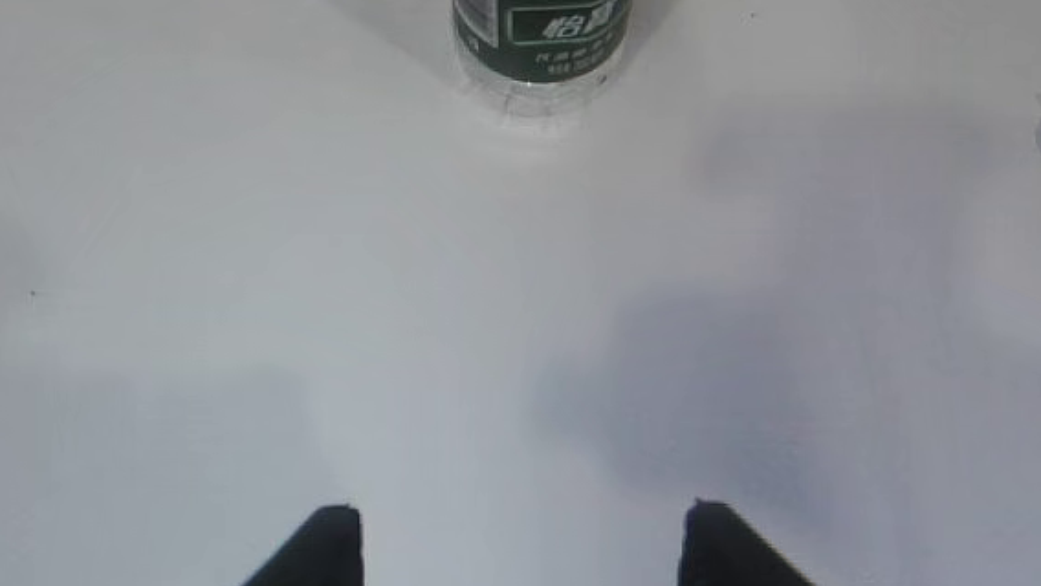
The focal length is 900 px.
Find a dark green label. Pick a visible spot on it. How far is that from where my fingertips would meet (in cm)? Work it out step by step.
Where the fingertips would meet: pixel (521, 569), depth: about 12.0 cm
Dark green label: pixel (534, 28), depth: about 27.0 cm
Forward = object depth - fingertip depth = 27.0 - 12.0 = 15.0 cm
Right of the fingertips: about 0.7 cm
Down from the fingertips: about -12.3 cm
Total distance = sqrt(forward^2 + right^2 + down^2) = sqrt(15.0^2 + 0.7^2 + (-12.3)^2) = 19.4 cm
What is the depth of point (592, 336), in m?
0.304
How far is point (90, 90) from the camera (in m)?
0.329
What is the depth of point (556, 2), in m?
0.259
